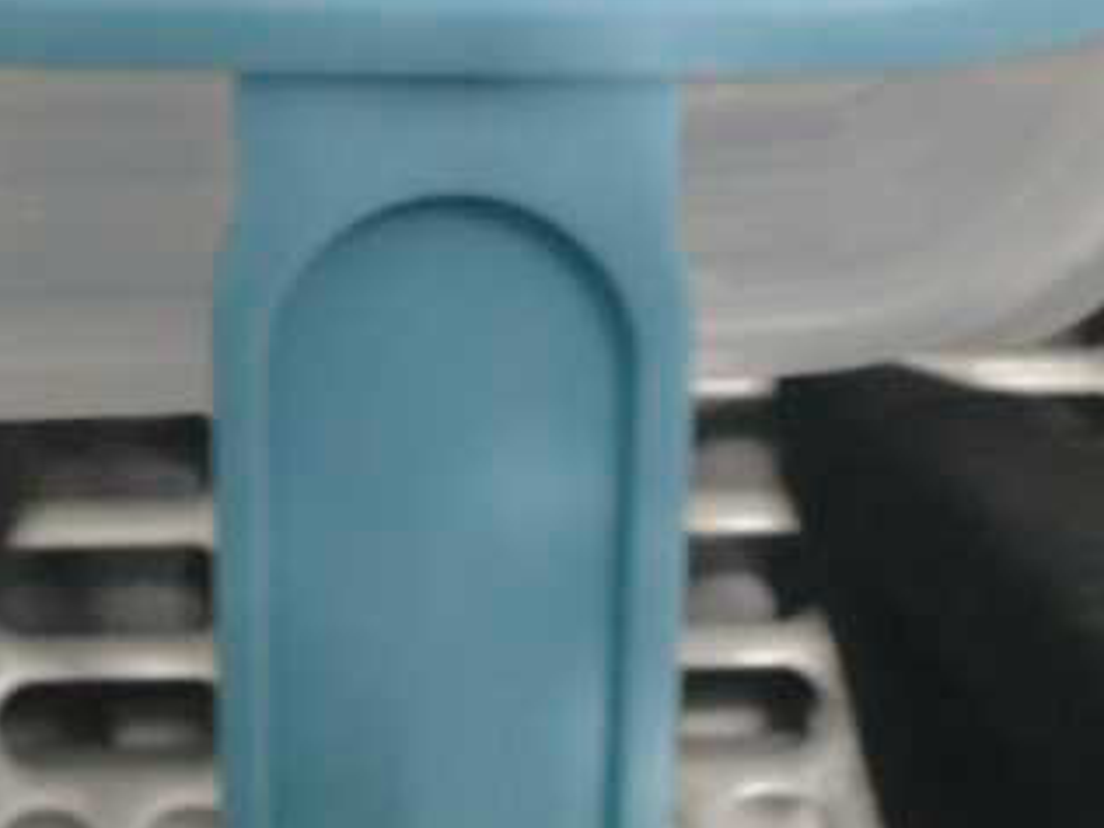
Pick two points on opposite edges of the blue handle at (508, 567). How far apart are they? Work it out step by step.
Real size ≈ 2.4 cm
Edges: (218, 567), (679, 567)
Size in the image = 679 - 218 = 461 px
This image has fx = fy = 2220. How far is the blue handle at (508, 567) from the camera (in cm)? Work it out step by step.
Distance from the camera = focal length × real size / size in the image = 2220 × 2.4 / 461 = 11.6 cm
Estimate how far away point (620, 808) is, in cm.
11.9
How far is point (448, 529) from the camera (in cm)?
11.4
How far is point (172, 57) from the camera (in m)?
0.106
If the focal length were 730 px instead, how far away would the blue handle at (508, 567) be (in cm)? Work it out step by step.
Distance from the camera = focal length × real size / size in the image = 730 × 2.4 / 461 = 3.8 cm
